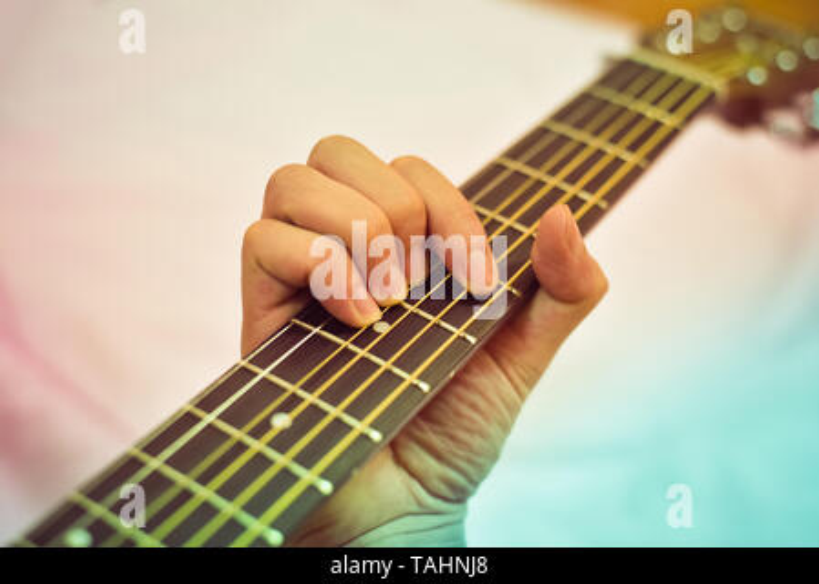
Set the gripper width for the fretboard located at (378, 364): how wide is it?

2.1 inches

